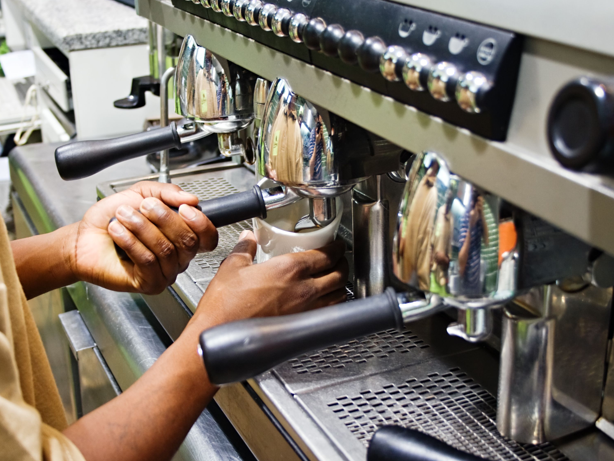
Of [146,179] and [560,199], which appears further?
[146,179]

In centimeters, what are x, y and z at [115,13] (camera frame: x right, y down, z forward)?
(-48, -54, 169)

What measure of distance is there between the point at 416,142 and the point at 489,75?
9 centimetres

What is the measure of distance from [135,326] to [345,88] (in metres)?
0.51

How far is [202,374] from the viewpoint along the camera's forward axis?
603 millimetres

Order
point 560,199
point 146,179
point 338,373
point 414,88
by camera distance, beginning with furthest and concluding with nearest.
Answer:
point 146,179 > point 338,373 > point 414,88 > point 560,199

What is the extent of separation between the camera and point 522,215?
0.42 metres

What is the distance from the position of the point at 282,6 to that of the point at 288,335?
28 centimetres

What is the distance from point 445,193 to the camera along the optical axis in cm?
41

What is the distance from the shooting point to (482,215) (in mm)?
409

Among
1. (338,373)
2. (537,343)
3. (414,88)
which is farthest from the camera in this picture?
(338,373)

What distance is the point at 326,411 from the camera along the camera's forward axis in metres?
0.57

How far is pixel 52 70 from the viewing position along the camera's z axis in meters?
1.66

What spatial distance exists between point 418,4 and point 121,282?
18.7 inches

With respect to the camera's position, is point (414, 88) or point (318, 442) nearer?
point (414, 88)

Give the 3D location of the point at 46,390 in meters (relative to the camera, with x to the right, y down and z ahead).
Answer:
(-0.23, 0.14, 0.59)

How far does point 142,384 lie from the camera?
595 millimetres

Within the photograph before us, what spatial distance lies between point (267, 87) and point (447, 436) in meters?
0.36

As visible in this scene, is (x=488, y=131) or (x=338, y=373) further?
(x=338, y=373)

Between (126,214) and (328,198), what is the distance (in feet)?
0.68

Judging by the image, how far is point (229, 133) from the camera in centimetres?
78

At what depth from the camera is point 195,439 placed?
2.30 ft

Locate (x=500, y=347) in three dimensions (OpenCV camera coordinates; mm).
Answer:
(176, 106, 623)
